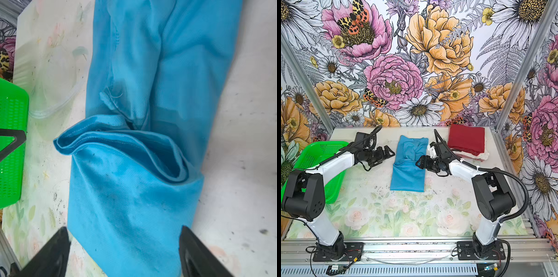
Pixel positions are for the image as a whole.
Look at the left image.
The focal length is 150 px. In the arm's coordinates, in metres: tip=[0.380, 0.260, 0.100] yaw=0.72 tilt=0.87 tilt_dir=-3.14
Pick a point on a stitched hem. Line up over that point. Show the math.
Stitched hem: at (122, 139)
Spot straight below the gripper: (166, 208)
Error right in the image ≈ -0.037 m
Error up in the image ≈ 0.060 m
Image right, in the arm's axes = (cos(yaw), sin(yaw)) = (cos(0.72), sin(0.72)) = (0.752, 0.659)
Image up, in the arm's axes = (-sin(yaw), cos(yaw)) = (-0.659, 0.752)
Move = error right · image right + error up · image up = -0.037 · (0.752, 0.659) + 0.060 · (-0.659, 0.752) = (-0.067, 0.021) m
Target = tip + move = (0.380, 0.260) + (-0.067, 0.021) = (0.313, 0.281) m
Length of the move = √((-0.067)² + 0.021²) = 0.070 m
Lined up to begin with (within 0.02 m)? 0.070 ≥ 0.02, so no
